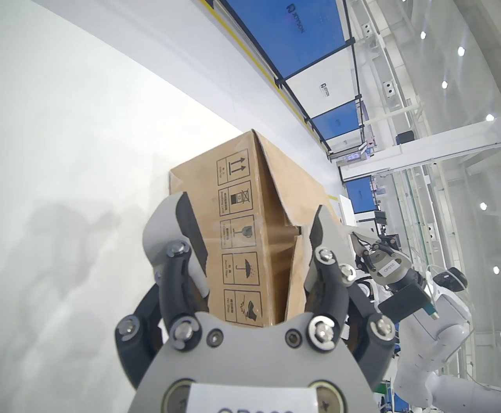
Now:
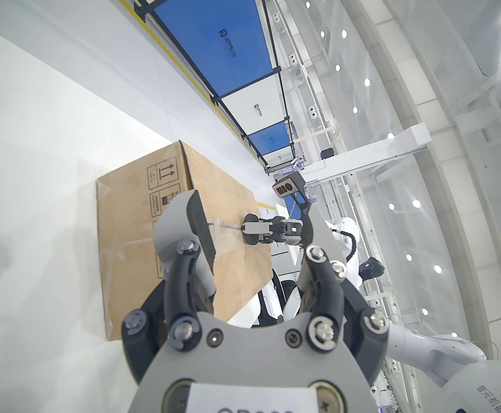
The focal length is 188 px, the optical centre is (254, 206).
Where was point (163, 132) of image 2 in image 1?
[230, 119]
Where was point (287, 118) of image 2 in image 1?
[358, 96]
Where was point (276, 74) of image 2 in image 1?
[349, 47]
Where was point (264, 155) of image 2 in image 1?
[328, 140]
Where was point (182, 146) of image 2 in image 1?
[257, 136]
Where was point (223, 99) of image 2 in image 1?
[287, 81]
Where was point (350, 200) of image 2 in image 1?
[430, 194]
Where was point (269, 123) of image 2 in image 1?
[337, 104]
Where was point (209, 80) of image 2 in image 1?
[273, 62]
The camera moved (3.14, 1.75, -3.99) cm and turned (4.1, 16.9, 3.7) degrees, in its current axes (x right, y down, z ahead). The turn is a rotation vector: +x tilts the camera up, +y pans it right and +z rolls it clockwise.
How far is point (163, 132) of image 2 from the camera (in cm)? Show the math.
Match in image 1: (230, 119)
Lens distortion: small
With the camera's turn undone = (230, 119) rotated by (-4.1, -16.9, -3.7) degrees = (166, 132)
Parallax in x = 166 - 163 = 3 px, too small to triangulate
Estimated depth ≈ 155.0 cm
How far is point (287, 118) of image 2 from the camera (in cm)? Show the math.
Match in image 1: (358, 96)
Lens distortion: small
With the camera's turn undone = (358, 96) rotated by (-4.1, -16.9, -3.7) degrees = (286, 119)
Parallax in x = 286 - 287 = -1 px, too small to triangulate
Estimated depth ≈ 392.9 cm
